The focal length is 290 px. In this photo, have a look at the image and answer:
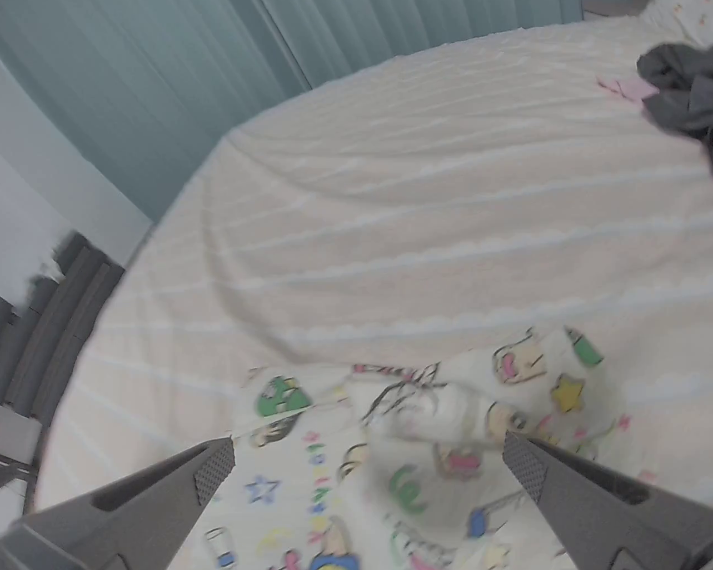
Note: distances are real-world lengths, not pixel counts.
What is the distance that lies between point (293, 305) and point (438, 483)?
0.808 ft

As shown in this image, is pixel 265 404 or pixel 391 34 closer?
pixel 265 404

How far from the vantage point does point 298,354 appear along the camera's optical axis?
0.904 ft

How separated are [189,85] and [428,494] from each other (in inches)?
71.02

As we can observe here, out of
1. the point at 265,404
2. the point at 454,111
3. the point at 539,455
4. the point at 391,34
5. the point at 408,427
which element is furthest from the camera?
the point at 391,34

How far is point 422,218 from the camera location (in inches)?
12.56

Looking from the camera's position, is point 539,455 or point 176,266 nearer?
point 539,455

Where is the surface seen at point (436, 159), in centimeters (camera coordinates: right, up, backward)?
(11.1, 17.5, -37.6)

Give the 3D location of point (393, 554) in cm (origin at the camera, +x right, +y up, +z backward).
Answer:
(1.9, -14.2, -11.5)

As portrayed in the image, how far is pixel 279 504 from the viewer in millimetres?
161

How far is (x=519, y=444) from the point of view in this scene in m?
0.081

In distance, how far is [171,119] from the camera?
52.79 inches

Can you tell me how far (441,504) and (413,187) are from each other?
34.1 cm

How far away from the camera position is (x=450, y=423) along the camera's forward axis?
0.124 m

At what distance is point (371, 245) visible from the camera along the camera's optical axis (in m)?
0.327

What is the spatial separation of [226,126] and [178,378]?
154.9 cm

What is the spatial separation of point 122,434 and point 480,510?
18.15 inches

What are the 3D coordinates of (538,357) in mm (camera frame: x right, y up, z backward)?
(101, -39, -140)

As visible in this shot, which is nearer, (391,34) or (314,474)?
(314,474)

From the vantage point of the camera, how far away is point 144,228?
191.5 centimetres

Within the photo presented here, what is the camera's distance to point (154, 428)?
0.294 m

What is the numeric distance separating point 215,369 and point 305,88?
1.398 m

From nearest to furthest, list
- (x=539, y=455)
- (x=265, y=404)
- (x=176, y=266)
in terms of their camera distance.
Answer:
(x=539, y=455)
(x=265, y=404)
(x=176, y=266)
